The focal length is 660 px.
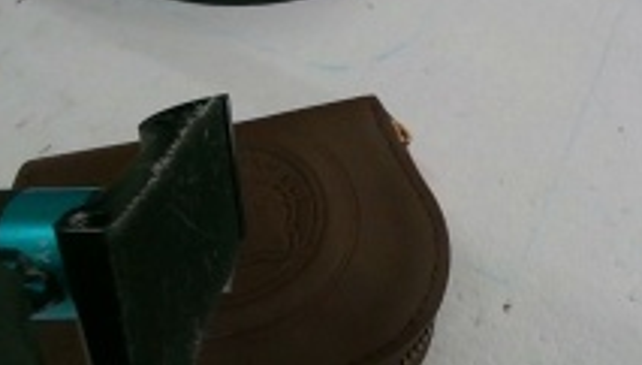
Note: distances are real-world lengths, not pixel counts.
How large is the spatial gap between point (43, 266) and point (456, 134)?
0.527 ft

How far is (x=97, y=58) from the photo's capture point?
24.2cm

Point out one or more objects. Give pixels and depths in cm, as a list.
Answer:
- brown leather pouch [333,248]: 15.5 cm

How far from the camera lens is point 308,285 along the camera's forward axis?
150mm

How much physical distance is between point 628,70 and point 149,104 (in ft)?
0.586

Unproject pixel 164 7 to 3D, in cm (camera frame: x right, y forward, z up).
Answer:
(-5.9, 26.1, 6.7)

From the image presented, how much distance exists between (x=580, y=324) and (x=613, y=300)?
0.014 metres

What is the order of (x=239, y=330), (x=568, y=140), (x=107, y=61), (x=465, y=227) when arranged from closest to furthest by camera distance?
(x=239, y=330) < (x=465, y=227) < (x=568, y=140) < (x=107, y=61)

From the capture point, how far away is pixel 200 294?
0.099m

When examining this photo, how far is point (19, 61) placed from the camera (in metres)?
0.241

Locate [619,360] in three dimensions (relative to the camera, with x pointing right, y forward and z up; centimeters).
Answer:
(8.1, 16.9, -4.8)

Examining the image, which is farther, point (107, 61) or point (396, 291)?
point (107, 61)

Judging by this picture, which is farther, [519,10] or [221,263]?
[519,10]

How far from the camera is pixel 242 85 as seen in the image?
0.234 metres

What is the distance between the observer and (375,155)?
17.2 cm

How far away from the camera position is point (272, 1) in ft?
0.865

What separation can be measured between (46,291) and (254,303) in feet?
0.225

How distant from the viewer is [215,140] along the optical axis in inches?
4.26
